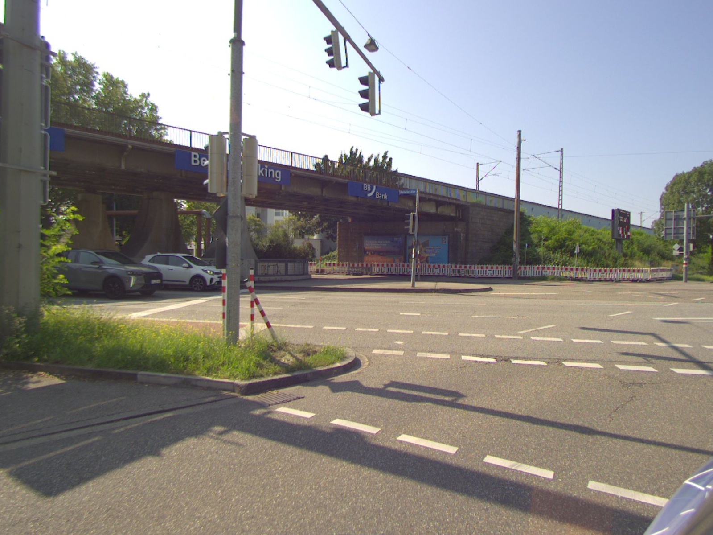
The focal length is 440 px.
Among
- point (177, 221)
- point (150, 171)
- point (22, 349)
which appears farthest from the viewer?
point (177, 221)

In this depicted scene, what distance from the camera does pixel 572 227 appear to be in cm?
4146

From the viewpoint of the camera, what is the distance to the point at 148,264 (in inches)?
614

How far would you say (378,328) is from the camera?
9091 mm

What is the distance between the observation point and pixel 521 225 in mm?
35870

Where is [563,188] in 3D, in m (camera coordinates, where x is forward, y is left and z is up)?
(50.94, -23.57, 8.65)

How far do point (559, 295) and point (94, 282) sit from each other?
671 inches

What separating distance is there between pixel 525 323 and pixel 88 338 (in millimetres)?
8644

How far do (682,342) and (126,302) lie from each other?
13.8 meters

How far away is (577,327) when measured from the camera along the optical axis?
10.0 meters

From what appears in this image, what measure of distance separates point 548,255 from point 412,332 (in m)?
33.5

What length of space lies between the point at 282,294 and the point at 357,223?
24148mm

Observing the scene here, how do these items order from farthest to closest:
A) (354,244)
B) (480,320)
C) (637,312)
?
1. (354,244)
2. (637,312)
3. (480,320)

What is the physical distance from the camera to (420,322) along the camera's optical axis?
33.2 ft

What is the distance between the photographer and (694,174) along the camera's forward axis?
5092 centimetres

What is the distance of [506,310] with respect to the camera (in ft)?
40.7

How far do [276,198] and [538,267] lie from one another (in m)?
21.6

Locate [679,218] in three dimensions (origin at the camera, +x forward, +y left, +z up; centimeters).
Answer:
(3818, -2729, 401)

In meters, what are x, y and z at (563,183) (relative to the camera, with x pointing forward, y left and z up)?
(51.20, -23.58, 9.27)

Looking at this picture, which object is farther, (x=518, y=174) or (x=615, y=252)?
(x=615, y=252)

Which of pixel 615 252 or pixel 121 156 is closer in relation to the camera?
pixel 121 156

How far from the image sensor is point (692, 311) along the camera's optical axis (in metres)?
12.5

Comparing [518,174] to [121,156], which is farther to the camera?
[518,174]
